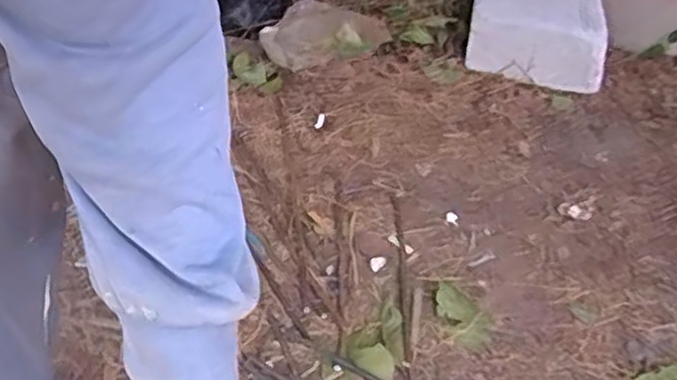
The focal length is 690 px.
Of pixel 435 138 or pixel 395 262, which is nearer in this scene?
pixel 395 262

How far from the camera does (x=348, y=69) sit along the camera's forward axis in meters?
1.194

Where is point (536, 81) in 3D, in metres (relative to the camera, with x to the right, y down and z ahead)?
(0.299, -0.179, 1.181)

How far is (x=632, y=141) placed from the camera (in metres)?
1.119

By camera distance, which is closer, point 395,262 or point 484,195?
point 395,262

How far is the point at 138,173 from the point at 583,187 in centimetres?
80.1

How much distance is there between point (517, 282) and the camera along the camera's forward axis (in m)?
0.857

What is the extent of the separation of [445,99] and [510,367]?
0.500 metres

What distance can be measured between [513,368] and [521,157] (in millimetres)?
365

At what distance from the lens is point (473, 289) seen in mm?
840

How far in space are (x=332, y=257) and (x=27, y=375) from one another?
1.461ft

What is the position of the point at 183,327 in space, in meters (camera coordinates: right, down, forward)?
(-0.070, 0.061, 0.310)

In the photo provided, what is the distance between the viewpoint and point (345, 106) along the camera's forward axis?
1.141 meters

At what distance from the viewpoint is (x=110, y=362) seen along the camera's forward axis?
688 millimetres

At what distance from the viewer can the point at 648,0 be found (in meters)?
1.253

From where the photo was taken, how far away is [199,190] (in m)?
0.316

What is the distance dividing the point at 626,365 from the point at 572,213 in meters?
0.229

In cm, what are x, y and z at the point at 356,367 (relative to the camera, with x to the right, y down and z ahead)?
(1.0, 17.1, 73.0)

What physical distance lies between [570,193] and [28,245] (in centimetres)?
73.0

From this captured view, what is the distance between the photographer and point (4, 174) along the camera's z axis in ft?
1.333
